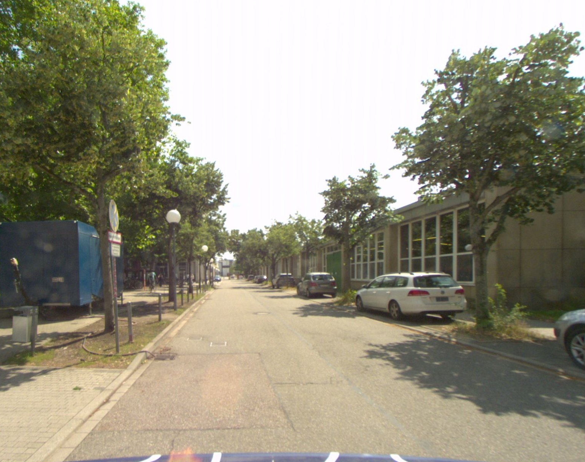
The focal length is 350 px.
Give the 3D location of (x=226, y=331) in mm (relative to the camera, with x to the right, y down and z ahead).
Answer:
(-1962, 2940, 9751)

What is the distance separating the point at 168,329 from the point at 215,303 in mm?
10309

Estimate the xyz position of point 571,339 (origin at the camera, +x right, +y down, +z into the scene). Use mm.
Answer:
(4027, 1682, 6019)

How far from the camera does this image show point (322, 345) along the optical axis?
26.6 feet

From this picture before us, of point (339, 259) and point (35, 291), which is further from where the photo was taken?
point (339, 259)

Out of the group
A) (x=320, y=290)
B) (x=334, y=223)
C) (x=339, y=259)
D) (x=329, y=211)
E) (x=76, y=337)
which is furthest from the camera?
(x=339, y=259)

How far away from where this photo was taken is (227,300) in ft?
69.3

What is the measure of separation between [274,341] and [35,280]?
24.0 ft

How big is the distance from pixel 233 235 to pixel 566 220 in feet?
110

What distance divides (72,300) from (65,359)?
4.00m

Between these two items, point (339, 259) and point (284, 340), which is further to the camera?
point (339, 259)

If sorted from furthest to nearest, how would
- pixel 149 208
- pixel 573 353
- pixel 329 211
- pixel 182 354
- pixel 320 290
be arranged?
1. pixel 320 290
2. pixel 329 211
3. pixel 149 208
4. pixel 182 354
5. pixel 573 353

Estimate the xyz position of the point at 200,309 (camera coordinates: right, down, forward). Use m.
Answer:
(-4.38, 3.64, 15.40)

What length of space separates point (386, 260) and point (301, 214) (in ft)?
24.0

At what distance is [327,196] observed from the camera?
1726 cm

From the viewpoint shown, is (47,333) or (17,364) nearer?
(17,364)

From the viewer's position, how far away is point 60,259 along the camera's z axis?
9.16 metres

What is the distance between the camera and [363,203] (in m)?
16.6

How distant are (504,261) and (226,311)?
10115mm

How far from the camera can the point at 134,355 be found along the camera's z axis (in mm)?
6096

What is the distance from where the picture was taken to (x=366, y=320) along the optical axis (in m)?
12.5

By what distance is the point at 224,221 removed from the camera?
144 ft

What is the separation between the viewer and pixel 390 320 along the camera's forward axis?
1231cm
